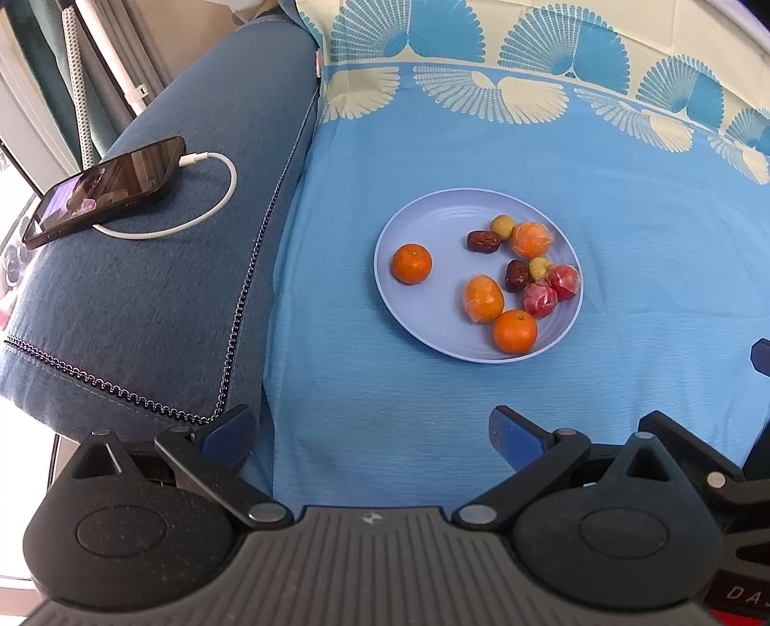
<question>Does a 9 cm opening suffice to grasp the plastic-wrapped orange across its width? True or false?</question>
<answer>True.</answer>
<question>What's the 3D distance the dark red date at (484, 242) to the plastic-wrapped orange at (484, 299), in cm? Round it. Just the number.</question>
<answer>7</answer>
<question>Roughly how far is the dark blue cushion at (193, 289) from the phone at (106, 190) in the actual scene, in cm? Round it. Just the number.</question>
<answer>11</answer>
